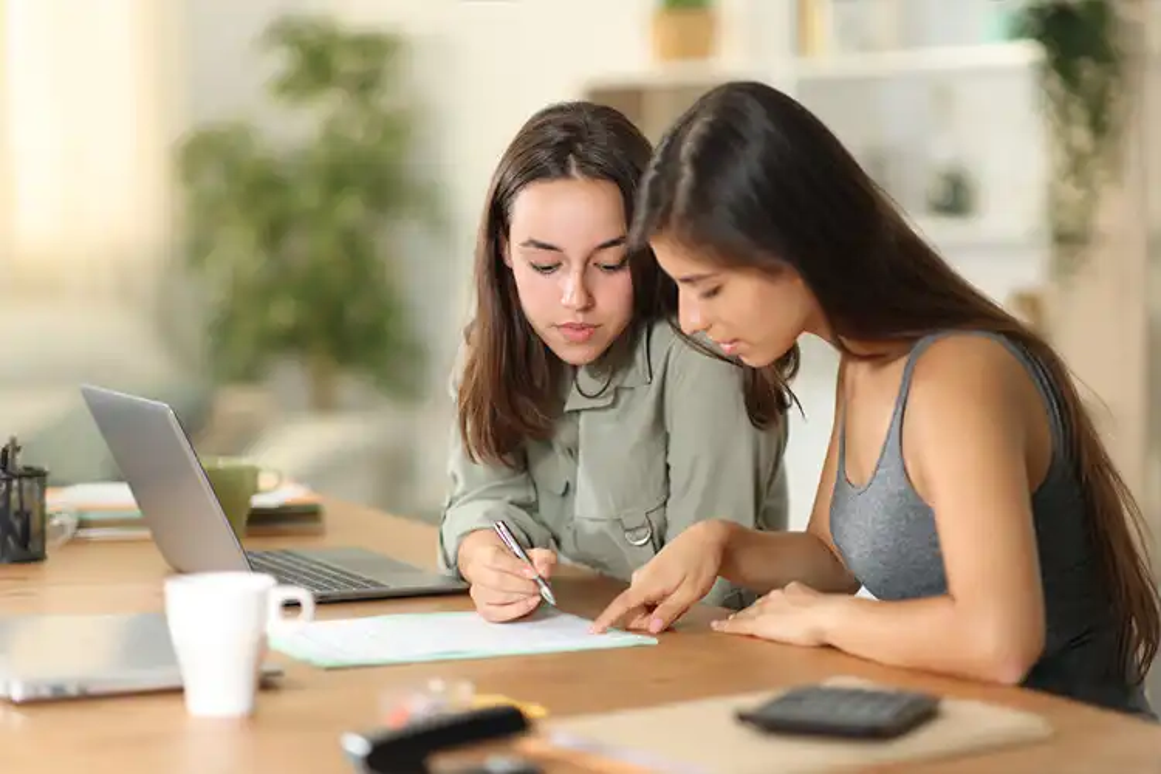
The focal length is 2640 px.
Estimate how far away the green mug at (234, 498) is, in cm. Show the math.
Edges: (202, 457), (242, 539)
Real size ≈ 10.2 cm
Apparent size = √((242 - 202)² + (539 - 457)²) = 91 px
Distance = focal length · real size / apparent size = 2640 · 10.2 / 91 = 295.9 cm
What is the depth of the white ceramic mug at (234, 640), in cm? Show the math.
Edges: (165, 615), (315, 615)
Real size ≈ 11.2 cm
Apparent size = 315 - 165 = 150 px
Distance = focal length · real size / apparent size = 2640 · 11.2 / 150 = 197.1 cm
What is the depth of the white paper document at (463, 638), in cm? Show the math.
Edges: (297, 659), (648, 635)
Real size ≈ 30.3 cm
Apparent size = √((648 - 297)² + (659 - 635)²) = 352 px
Distance = focal length · real size / apparent size = 2640 · 30.3 / 352 = 227.2 cm
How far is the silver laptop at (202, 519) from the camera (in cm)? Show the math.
Edges: (84, 385), (435, 594)
Real size ≈ 40.6 cm
Apparent size = √((435 - 84)² + (594 - 385)²) = 409 px
Distance = focal length · real size / apparent size = 2640 · 40.6 / 409 = 262.1 cm
